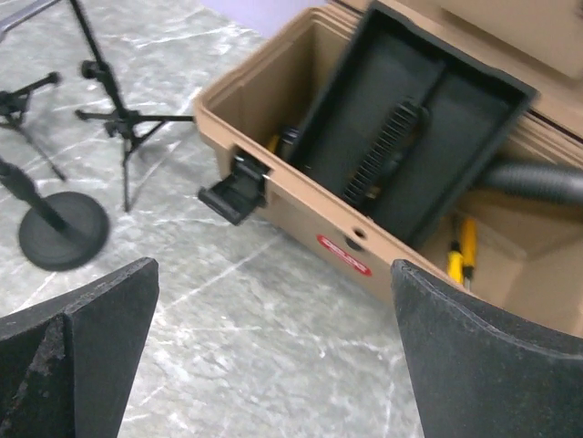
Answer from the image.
Operator: In an unaltered print of this photo, which half, left or right, should you tell a friend to check for the round black disc?
Robot: Left
Operator: To tow the round black disc toward the nearer side edge of the picture, do you pull it left?
Robot: Yes
